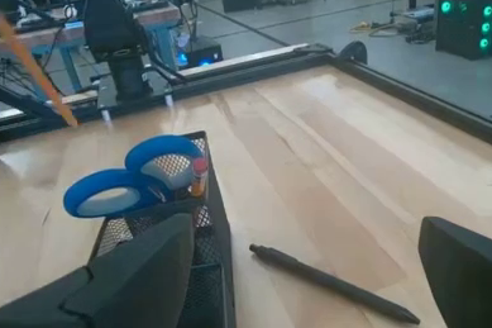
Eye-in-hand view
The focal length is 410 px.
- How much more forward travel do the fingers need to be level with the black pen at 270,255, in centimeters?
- 19.9 cm or so.
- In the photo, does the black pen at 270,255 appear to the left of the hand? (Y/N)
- Y
